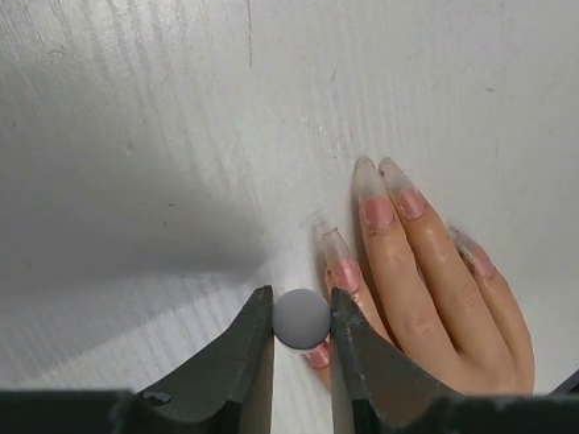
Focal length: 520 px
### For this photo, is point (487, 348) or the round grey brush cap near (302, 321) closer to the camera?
the round grey brush cap near (302, 321)

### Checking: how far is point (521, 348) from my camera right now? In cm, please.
21.8 centimetres

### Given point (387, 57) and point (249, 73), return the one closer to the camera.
point (249, 73)

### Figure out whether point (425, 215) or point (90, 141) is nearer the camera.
point (90, 141)

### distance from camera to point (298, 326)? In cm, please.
12.7 centimetres

